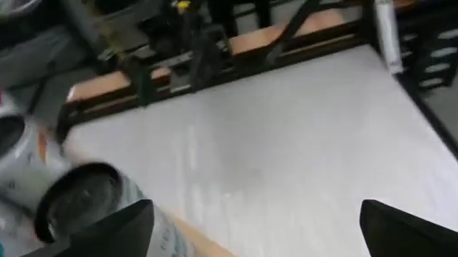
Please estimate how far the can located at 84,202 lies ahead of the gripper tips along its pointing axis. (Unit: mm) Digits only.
46

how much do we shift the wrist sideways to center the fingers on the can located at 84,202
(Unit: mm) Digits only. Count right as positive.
-89

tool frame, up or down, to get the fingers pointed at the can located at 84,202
down

